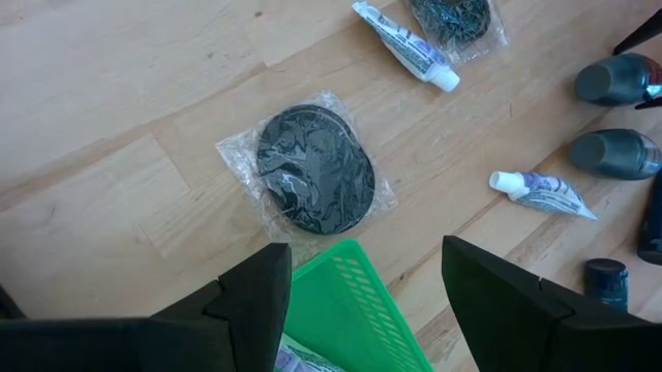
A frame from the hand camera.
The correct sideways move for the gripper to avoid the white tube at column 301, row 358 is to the right.
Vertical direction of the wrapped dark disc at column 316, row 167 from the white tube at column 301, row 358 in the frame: up
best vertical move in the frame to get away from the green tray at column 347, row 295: up
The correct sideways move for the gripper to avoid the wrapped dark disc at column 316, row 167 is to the right.
